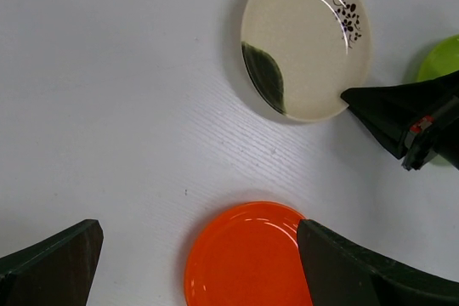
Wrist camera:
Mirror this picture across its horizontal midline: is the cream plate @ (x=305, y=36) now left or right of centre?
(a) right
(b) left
a

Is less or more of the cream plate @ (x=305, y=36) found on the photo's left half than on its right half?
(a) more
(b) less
b

